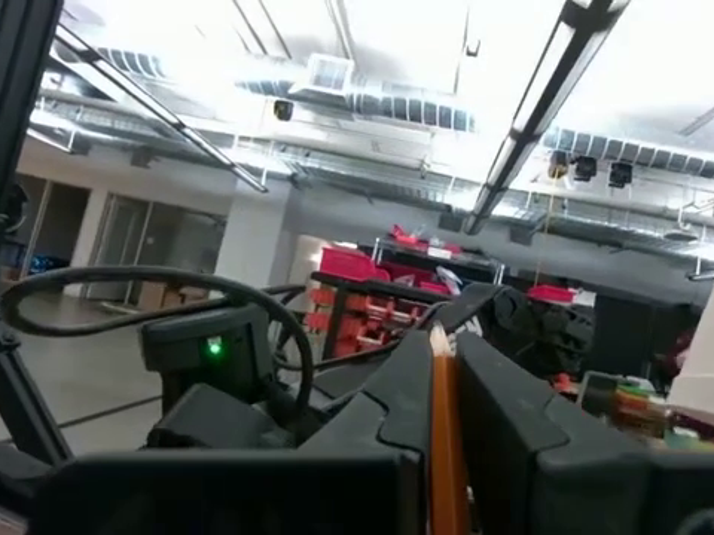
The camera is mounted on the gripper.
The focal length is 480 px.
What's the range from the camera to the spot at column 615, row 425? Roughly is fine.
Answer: 2.1m
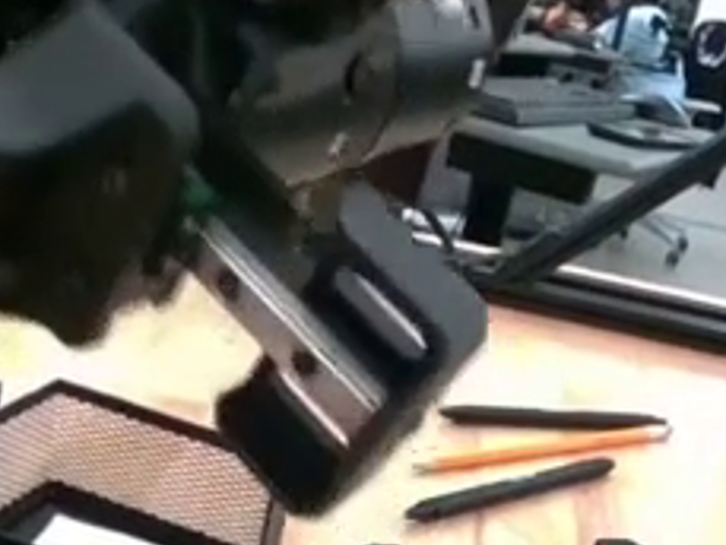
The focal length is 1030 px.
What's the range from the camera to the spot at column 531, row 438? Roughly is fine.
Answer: 0.5m
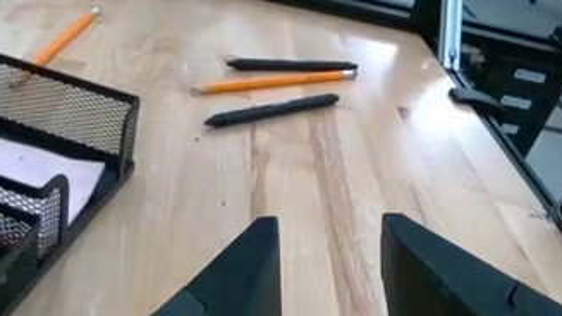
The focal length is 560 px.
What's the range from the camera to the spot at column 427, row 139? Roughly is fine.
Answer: 0.5m
